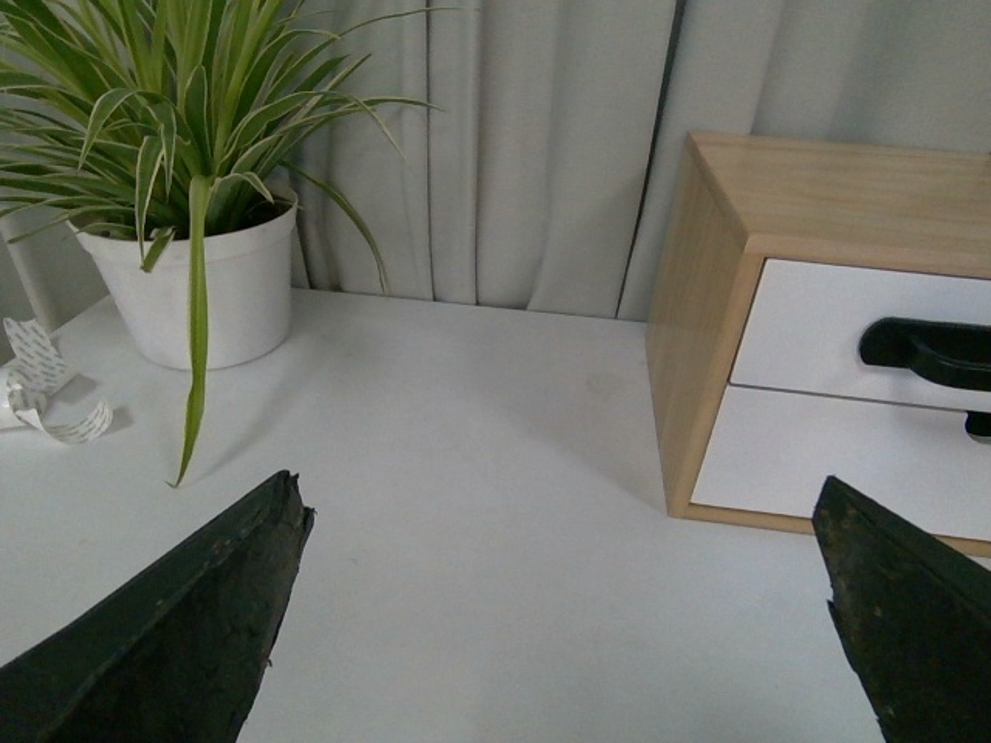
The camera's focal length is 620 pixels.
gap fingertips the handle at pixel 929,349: 31.8 cm
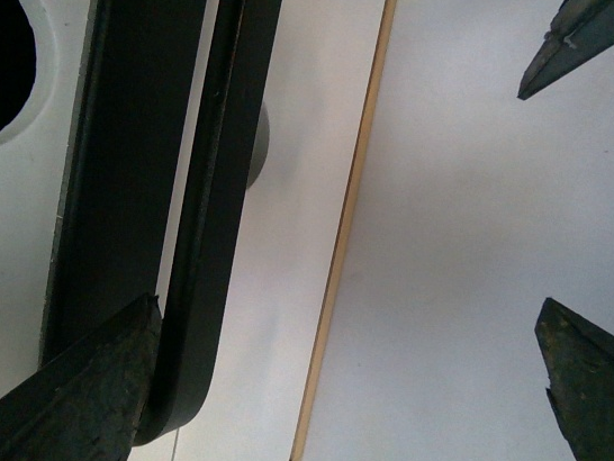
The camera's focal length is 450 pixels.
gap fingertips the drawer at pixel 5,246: 7.3 cm
